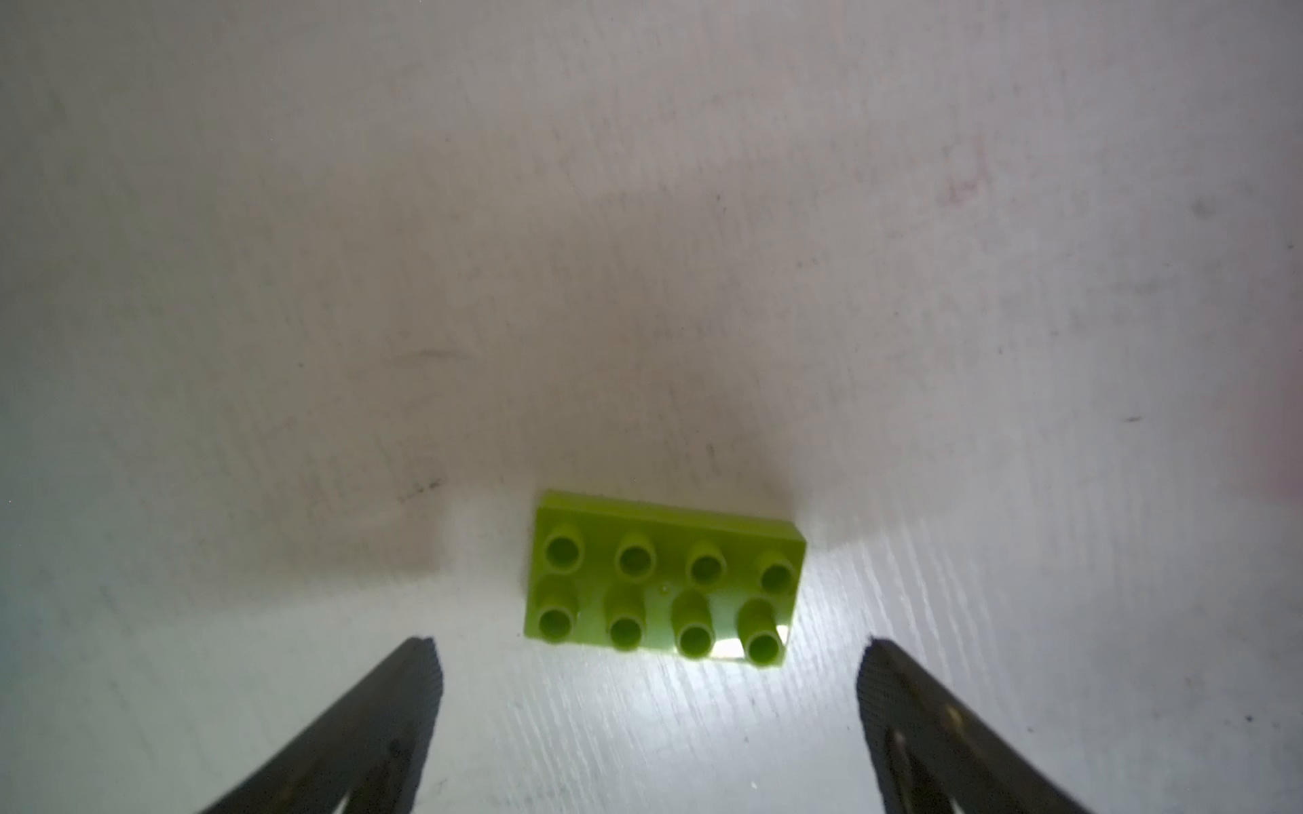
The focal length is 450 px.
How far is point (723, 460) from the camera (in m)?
0.112
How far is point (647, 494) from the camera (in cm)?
11.3
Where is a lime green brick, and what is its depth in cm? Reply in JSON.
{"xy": [645, 578], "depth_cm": 10.3}
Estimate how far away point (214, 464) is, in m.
0.107
